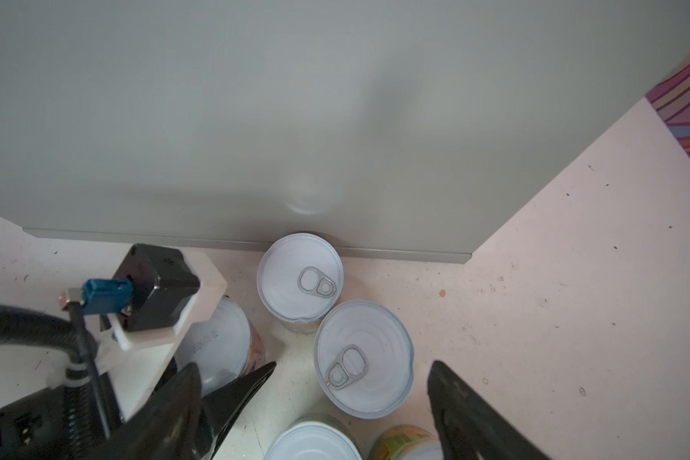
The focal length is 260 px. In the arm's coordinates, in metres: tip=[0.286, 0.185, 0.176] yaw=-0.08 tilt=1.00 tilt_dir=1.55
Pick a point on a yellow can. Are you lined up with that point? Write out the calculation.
Yellow can: at (363, 358)
Where the gripper would land if lowered straight down: (321, 383)
Offset right in the picture ≈ 0.031 m
Offset up in the picture ≈ 0.015 m
Picture right, in the arm's axes = (cos(yaw), sin(yaw)) = (cos(-0.08), sin(-0.08)) = (0.997, -0.080)
Picture up, in the arm's axes = (-sin(yaw), cos(yaw)) = (0.080, 0.997)
Move = offset right × picture right + offset up × picture up = 0.031 × (0.997, -0.080) + 0.015 × (0.080, 0.997) = (0.032, 0.012) m
New position = tip + move = (0.286, 0.185) + (0.032, 0.012) = (0.318, 0.197) m
Length of the move = √(0.032² + 0.012²) = 0.034 m
Lined up (within 0.02 m)? 0.034 ≥ 0.02, so no
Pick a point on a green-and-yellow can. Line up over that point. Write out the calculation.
Green-and-yellow can: at (403, 442)
Where the gripper would land if lowered straight down: (321, 383)
Offset right in the picture ≈ 0.053 m
Offset up in the picture ≈ -0.033 m
Picture right, in the arm's axes = (cos(yaw), sin(yaw)) = (cos(-0.08), sin(-0.08)) = (0.997, -0.080)
Picture up, in the arm's axes = (-sin(yaw), cos(yaw)) = (0.080, 0.997)
Move = offset right × picture right + offset up × picture up = 0.053 × (0.997, -0.080) + (-0.033) × (0.080, 0.997) = (0.050, -0.037) m
New position = tip + move = (0.286, 0.185) + (0.050, -0.037) = (0.336, 0.148) m
Length of the move = √(0.050² + (-0.037)²) = 0.062 m
Lined up to begin with (within 0.02 m)? 0.062 ≥ 0.02, so no
